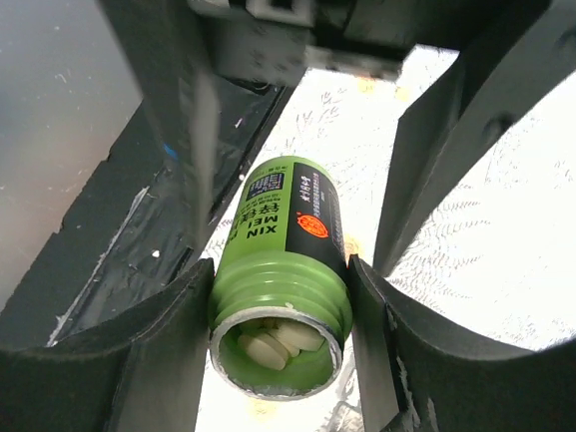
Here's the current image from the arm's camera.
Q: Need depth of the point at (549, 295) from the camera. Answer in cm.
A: 34.4
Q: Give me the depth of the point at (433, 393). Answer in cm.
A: 6.2
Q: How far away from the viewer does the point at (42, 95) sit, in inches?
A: 15.7
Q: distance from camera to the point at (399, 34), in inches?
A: 4.9
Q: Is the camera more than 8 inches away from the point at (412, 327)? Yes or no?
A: No
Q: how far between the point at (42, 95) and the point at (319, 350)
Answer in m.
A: 0.412
